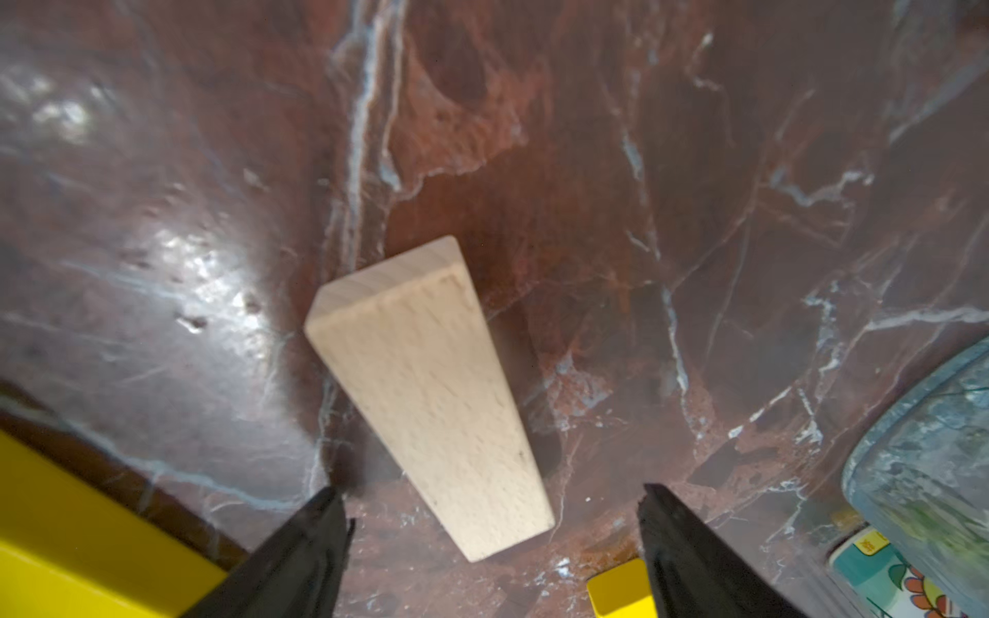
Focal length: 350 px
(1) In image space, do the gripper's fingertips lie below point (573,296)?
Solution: yes
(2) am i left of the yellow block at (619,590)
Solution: yes
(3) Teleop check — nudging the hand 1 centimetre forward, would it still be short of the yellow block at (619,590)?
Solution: yes
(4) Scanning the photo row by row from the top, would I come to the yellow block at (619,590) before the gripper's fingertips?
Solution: no
